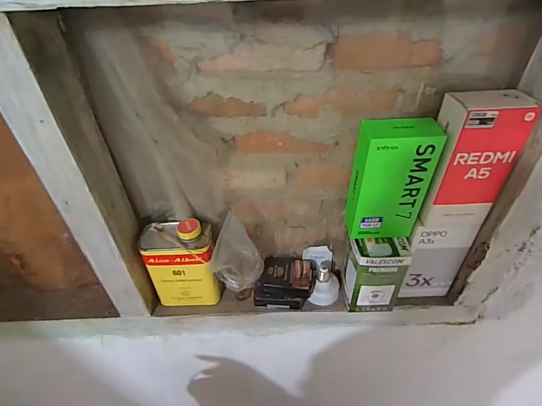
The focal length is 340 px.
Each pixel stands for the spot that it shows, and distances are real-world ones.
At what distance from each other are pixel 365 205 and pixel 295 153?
0.476 ft

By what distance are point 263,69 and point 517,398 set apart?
2.152 meters

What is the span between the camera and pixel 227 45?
0.428m

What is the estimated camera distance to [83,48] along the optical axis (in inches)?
15.75

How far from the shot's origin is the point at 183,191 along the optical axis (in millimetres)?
542

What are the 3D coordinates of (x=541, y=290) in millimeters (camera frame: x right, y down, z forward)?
(632, 205, 797)

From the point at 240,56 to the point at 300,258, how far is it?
37.2 centimetres

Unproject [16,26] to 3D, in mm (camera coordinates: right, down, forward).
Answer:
(-236, -164, 306)

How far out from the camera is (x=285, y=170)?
583mm

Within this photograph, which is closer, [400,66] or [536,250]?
[400,66]

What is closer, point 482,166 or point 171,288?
point 482,166

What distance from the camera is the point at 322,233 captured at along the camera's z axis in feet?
2.180

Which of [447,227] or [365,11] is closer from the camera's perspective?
[365,11]

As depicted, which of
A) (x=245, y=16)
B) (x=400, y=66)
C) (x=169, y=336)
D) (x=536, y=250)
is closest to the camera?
(x=245, y=16)

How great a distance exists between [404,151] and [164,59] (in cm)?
32.9

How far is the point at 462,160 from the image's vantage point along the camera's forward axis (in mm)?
438

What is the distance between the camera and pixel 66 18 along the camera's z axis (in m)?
0.372

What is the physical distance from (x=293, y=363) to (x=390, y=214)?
42.6cm

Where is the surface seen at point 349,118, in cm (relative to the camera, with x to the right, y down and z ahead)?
(11.8, -12.7, 50.6)

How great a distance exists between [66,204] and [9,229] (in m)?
0.231

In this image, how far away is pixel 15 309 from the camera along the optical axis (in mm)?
678

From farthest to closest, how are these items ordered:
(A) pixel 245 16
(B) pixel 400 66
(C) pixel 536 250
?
(C) pixel 536 250 → (B) pixel 400 66 → (A) pixel 245 16

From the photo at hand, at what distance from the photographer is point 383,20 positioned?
1.395 ft
